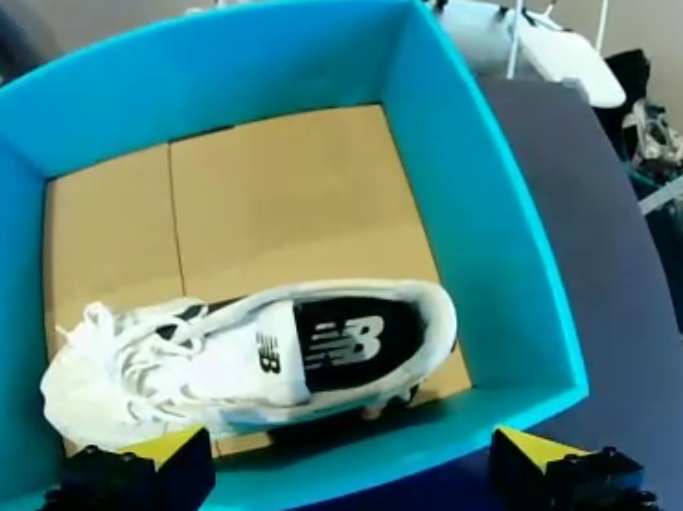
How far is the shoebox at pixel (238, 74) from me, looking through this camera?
The depth is 26.7 cm.

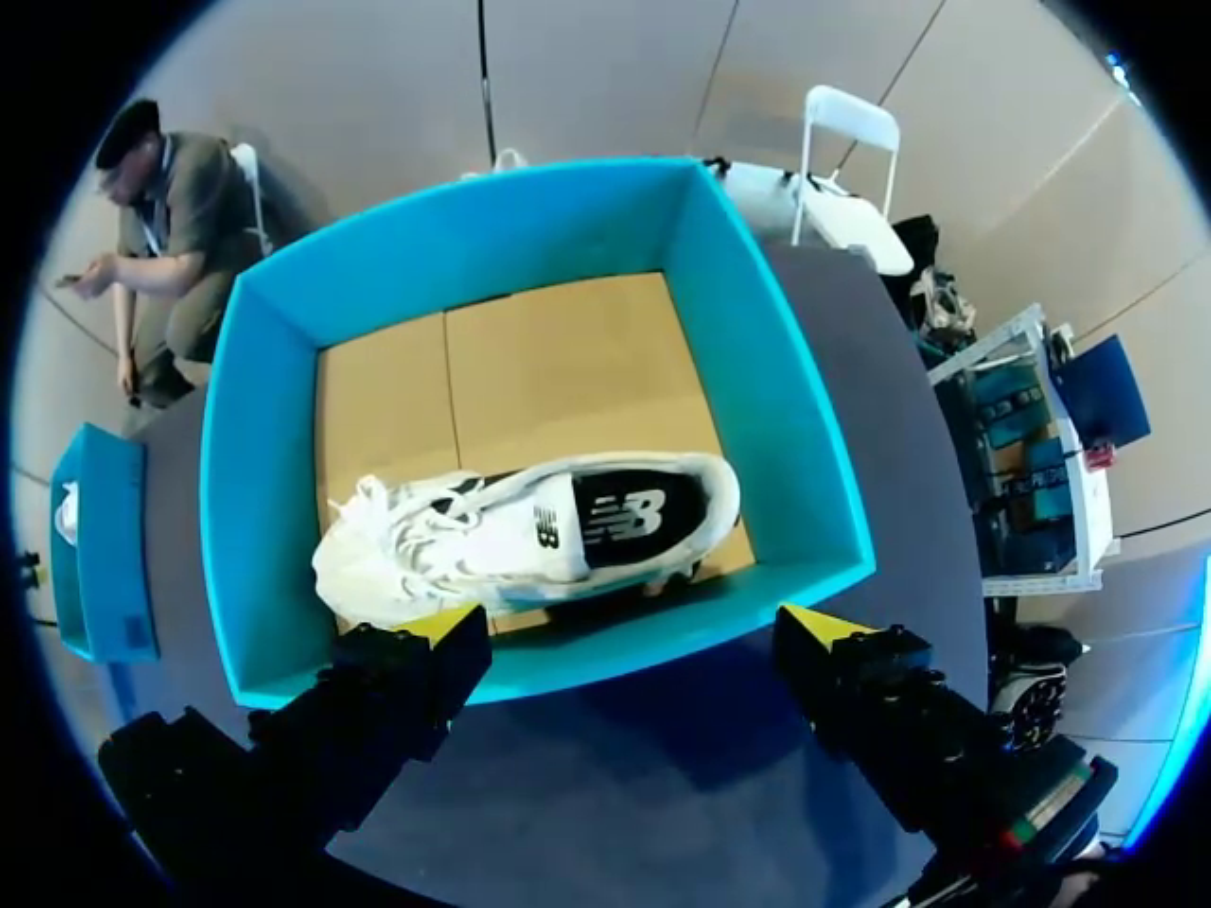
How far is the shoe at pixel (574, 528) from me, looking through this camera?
The depth is 18.7 cm.

